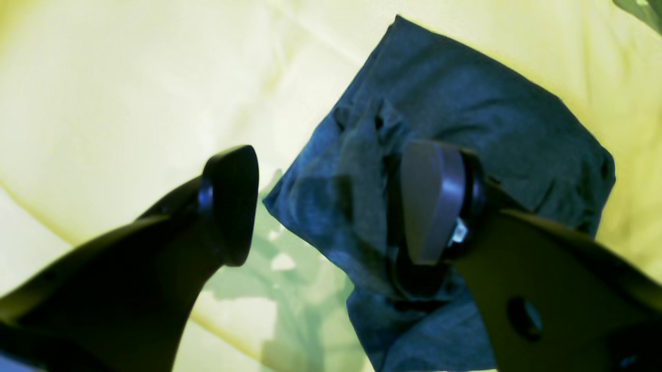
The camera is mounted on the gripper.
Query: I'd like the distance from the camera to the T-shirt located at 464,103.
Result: 21.9 centimetres.
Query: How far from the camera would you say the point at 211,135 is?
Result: 22.1 centimetres.
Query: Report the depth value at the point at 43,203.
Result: 19.8 centimetres.
